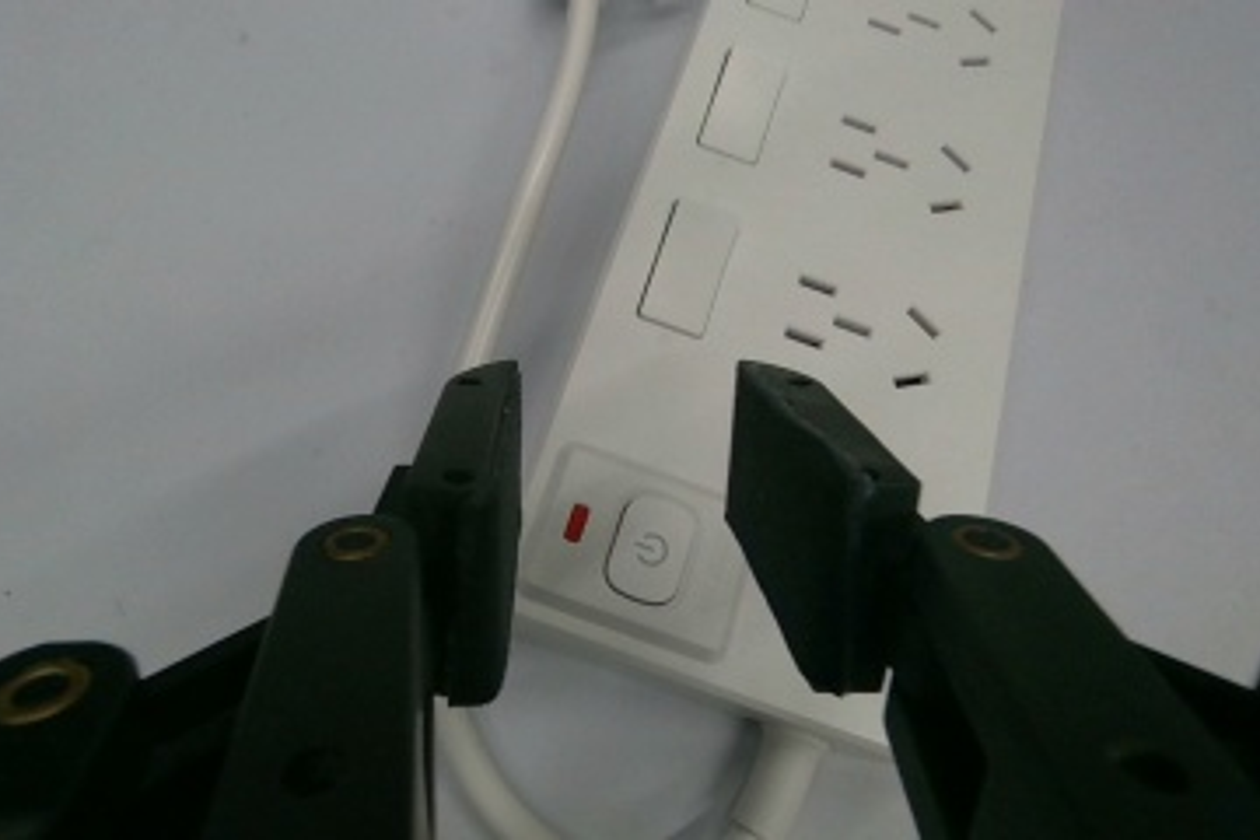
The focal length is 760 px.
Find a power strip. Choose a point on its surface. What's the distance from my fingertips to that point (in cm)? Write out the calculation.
Where the fingertips would meet: at (642, 434), depth ≈ 11.2 cm
Power strip: at (817, 253), depth ≈ 15.7 cm
Ahead = object depth - fingertip depth = 15.7 - 11.2 = 4.5 cm
Right of the fingertips ≈ 4.1 cm
Down from the fingertips ≈ -3.7 cm
Total distance = √(ahead² + right² + down²) = √(4.5² + 4.1² + (-3.7)²) = 7.1 cm
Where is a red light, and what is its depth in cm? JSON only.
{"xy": [575, 523], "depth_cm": 13.3}
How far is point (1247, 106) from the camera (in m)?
0.218
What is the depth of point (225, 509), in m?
0.154
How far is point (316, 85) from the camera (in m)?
0.189
